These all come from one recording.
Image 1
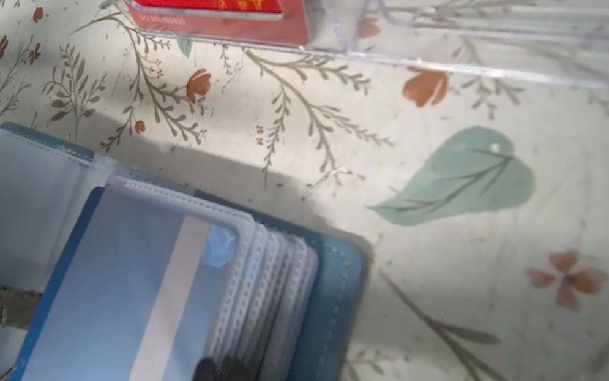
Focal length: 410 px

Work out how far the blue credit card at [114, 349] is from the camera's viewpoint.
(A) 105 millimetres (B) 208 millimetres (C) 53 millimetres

A

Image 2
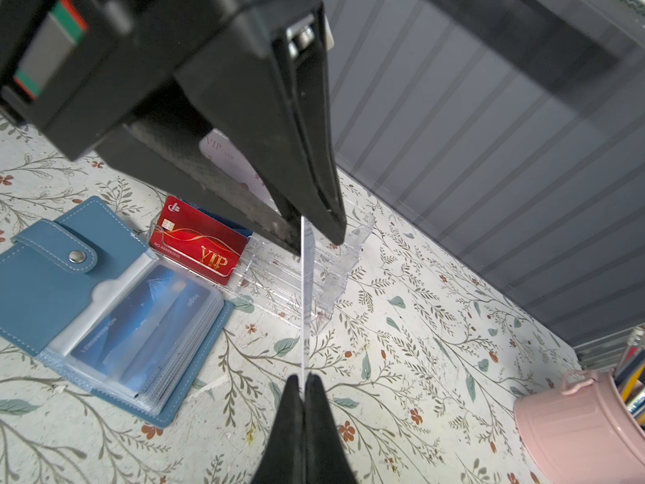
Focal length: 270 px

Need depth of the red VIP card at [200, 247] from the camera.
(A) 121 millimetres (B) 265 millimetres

B

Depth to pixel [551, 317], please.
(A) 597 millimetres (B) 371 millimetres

A

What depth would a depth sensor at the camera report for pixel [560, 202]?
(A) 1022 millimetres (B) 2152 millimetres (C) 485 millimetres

C

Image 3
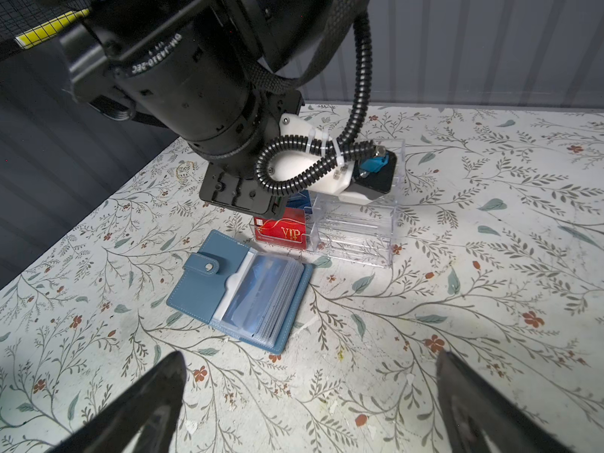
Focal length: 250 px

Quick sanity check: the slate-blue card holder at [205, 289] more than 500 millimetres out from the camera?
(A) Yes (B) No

B

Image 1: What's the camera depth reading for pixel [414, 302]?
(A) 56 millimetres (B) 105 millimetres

B

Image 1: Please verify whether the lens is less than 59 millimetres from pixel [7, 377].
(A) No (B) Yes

A

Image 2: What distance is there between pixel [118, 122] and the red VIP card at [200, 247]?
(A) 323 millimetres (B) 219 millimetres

B

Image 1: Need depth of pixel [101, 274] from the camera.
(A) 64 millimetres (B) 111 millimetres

B

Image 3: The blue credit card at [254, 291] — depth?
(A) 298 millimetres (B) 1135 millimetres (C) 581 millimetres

A

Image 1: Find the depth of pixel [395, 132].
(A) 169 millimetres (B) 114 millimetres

B

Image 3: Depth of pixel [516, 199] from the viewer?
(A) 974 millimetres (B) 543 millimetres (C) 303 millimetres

C

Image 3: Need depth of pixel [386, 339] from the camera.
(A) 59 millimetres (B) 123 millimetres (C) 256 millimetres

C

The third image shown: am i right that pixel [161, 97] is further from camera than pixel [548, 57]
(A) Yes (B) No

B

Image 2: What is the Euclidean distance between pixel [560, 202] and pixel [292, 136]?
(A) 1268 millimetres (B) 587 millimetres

B

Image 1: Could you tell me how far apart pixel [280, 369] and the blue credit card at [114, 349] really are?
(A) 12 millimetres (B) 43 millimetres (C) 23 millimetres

B

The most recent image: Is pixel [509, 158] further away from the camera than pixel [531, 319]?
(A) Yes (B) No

A

